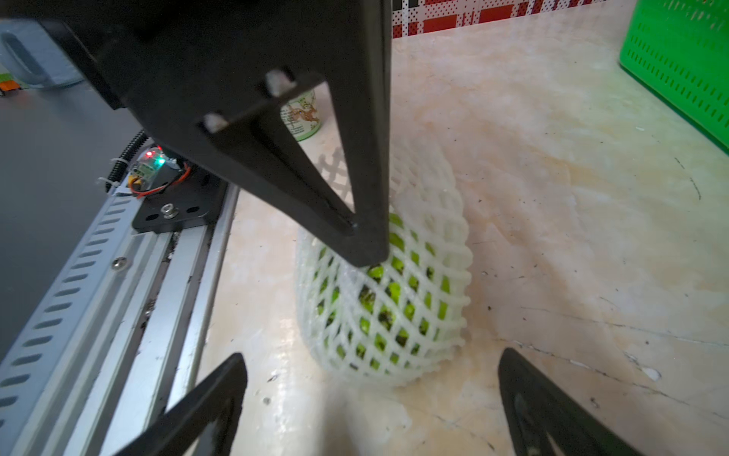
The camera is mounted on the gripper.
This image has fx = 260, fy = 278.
Prompt: i need the depth for the spot at pixel (569, 335)
Give it in meters.
Response: 0.145 m

Prompt: i need the depth for the spot at pixel (211, 239)
Give it in meters.
Response: 0.218 m

Prompt: i need the depth for the spot at pixel (547, 174)
Give it in meters.
Response: 0.220 m

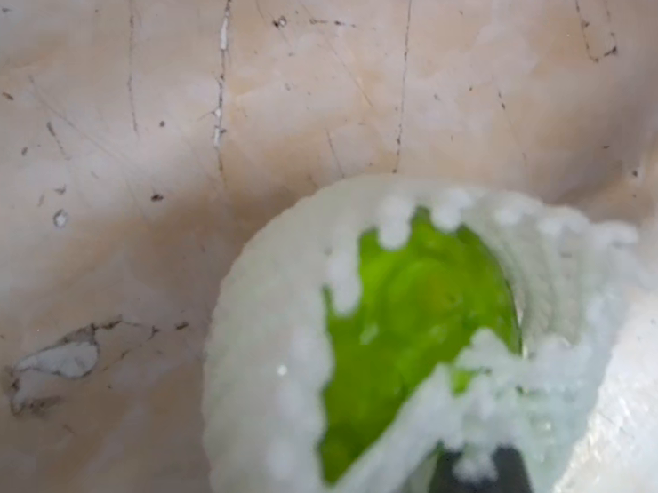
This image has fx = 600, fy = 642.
Prompt: i need the depth for the spot at pixel (68, 318)
Give it in meters.
Response: 0.173 m

Prompt: i need the depth for the spot at pixel (486, 444)
Give it in meters.
Response: 0.092 m

Prompt: i need the depth for the spot at pixel (415, 438)
Give it in meters.
Response: 0.093 m

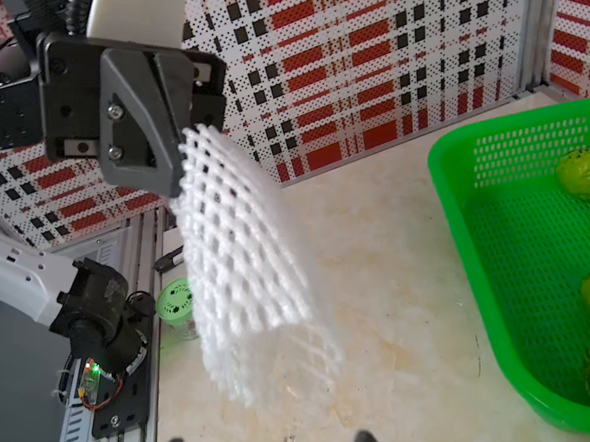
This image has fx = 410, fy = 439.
Prompt: i need the depth for the spot at pixel (550, 187)
Give it in meters.
Response: 0.582 m

Prompt: i need the depth for the spot at pixel (158, 90)
Give it in meters.
Response: 0.193 m

Prompt: i need the depth for the spot at pixel (469, 345)
Give it in meters.
Response: 0.465 m

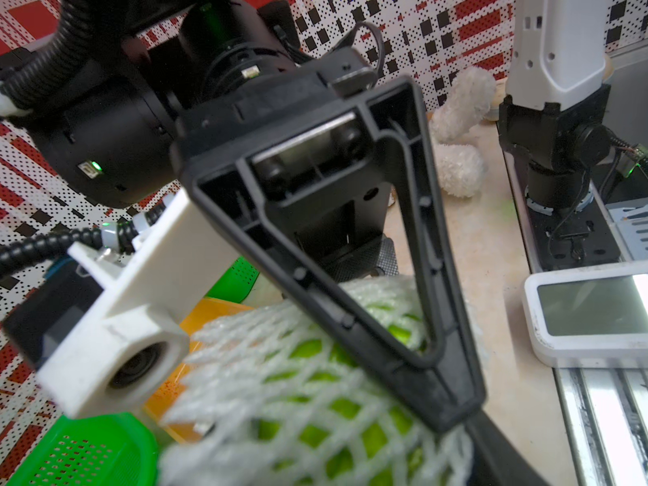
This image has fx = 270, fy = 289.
Prompt: i need the depth for the spot at pixel (230, 189)
Give it in meters.
Response: 0.065 m

Prompt: i need the depth for the spot at pixel (141, 449)
Give it in meters.
Response: 0.326 m

Prompt: i need the depth for the spot at pixel (606, 377)
Give it in meters.
Response: 0.217 m

